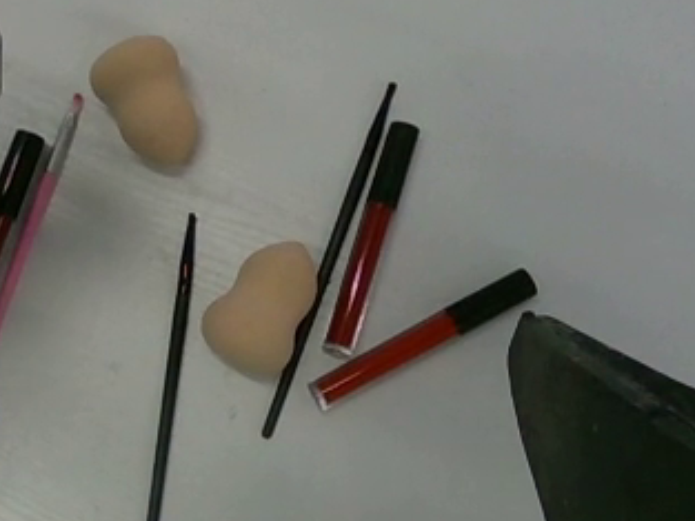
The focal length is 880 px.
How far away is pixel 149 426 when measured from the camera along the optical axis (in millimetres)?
357

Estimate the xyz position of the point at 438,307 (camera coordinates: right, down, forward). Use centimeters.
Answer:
(3.7, 1.9, 37.7)

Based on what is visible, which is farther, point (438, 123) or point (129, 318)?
point (438, 123)

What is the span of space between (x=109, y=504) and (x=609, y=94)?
0.28 metres

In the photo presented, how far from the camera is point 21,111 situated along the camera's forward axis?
1.215 feet

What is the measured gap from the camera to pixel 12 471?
0.35 meters

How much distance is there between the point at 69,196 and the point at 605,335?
0.769ft

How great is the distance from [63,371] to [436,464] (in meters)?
0.16

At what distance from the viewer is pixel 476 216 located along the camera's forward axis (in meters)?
0.38

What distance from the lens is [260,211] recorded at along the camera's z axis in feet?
1.23

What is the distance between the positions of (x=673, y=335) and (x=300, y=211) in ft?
0.54

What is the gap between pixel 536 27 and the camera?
40.0 centimetres

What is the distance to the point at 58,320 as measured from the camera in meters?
0.36

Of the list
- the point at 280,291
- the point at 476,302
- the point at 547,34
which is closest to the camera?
the point at 280,291

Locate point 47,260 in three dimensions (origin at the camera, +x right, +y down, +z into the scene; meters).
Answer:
(-0.128, 0.000, 0.363)

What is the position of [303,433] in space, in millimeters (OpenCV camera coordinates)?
(-19, 71, 363)

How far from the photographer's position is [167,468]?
0.35 m

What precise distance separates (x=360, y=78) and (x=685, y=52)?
0.479ft

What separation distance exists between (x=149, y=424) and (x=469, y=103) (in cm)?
19.5

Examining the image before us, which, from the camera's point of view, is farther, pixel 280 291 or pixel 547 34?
pixel 547 34

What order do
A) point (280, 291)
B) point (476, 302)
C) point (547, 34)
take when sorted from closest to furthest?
point (280, 291) → point (476, 302) → point (547, 34)

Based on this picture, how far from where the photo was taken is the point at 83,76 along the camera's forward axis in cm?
37.6

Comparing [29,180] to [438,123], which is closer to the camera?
[29,180]
